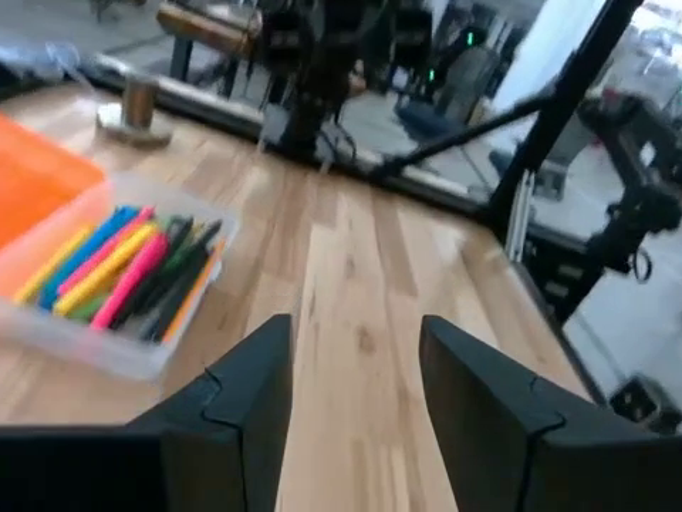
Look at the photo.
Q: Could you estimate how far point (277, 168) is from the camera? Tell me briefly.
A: Point (277, 168) lies at roughly 70.2 centimeters from the camera.
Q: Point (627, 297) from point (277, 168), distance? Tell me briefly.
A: From point (627, 297) to point (277, 168) it is 362.2 centimeters.
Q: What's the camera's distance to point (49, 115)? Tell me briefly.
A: The z-distance from the camera to point (49, 115) is 57.0 centimeters.
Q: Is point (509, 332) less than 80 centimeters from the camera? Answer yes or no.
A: Yes
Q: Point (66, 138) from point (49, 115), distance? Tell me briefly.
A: The distance separating point (66, 138) and point (49, 115) is roughly 6.5 centimeters.
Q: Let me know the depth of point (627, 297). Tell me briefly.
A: The estimated depth of point (627, 297) from the camera is 351.3 centimeters.
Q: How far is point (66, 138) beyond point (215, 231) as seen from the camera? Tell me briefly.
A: How much farther point (66, 138) is than point (215, 231) from the camera: 10.0 centimeters.
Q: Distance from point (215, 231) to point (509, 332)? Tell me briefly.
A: Measured point to point, point (509, 332) and point (215, 231) are 34.9 centimeters apart.
